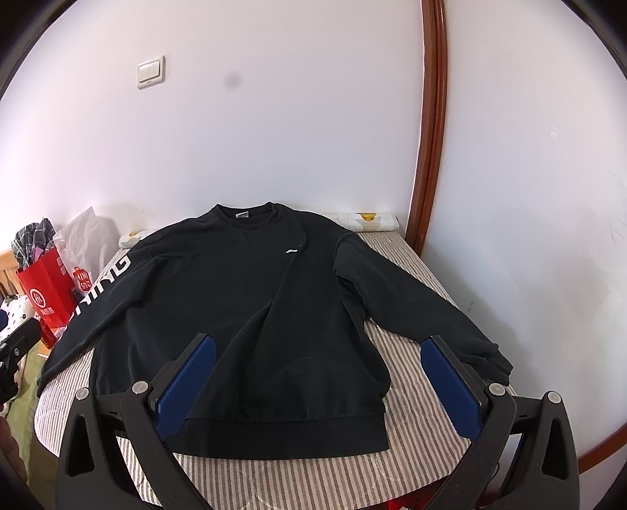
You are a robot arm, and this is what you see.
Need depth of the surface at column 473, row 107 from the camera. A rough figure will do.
16in.

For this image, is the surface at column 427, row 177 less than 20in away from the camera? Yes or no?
No.

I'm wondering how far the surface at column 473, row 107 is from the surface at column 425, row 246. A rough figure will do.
19in.

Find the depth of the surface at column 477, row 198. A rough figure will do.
19in.

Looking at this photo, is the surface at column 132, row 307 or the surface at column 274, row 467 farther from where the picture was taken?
The surface at column 132, row 307.

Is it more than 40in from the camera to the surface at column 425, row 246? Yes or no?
No.

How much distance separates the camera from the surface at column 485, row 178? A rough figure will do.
18in.

